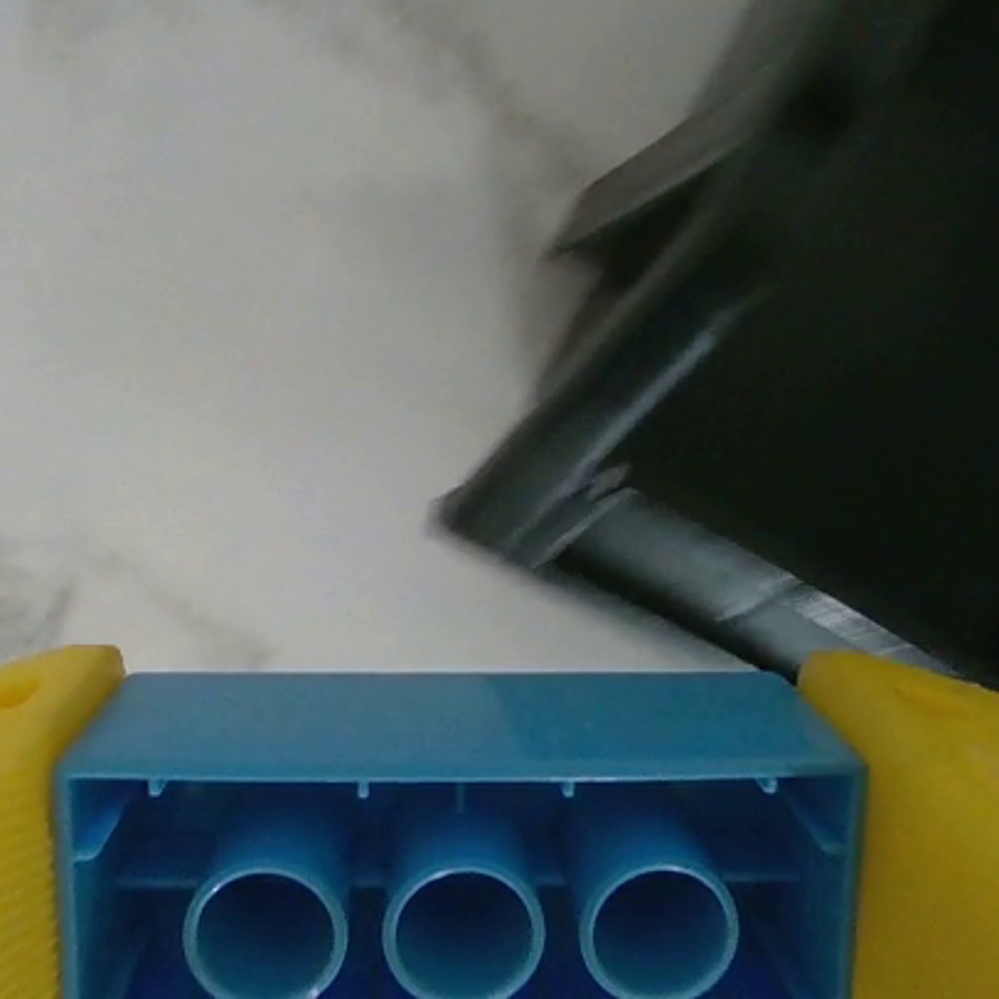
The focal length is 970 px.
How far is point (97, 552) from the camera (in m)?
0.16
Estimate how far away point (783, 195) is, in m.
0.10
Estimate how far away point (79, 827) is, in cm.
8.0
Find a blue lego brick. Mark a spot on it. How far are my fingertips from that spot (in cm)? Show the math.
Where the fingertips would meet: pixel (464, 704), depth ~ 9.5 cm
Blue lego brick: pixel (279, 837), depth ~ 7.5 cm
Forward = object depth - fingertip depth = 7.5 - 9.5 = -2.0 cm
Right of the fingertips ~ -1.5 cm
Down from the fingertips ~ 0.4 cm
Straight-line distance = sqrt(forward**2 + right**2 + down**2) = sqrt((-2.0)**2 + (-1.5)**2 + 0.4**2) = 2.5 cm
